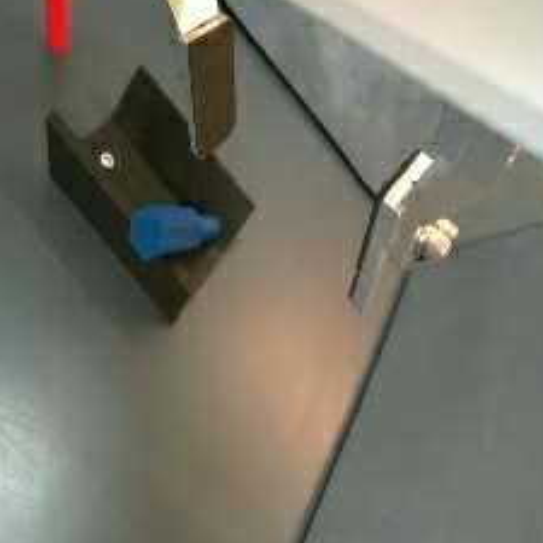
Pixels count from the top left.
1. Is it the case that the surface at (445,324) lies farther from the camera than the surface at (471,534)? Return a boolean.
True
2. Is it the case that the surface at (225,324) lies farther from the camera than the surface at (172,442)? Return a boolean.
True
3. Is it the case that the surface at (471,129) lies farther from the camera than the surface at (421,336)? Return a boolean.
False
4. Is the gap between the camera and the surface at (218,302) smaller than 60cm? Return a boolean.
True
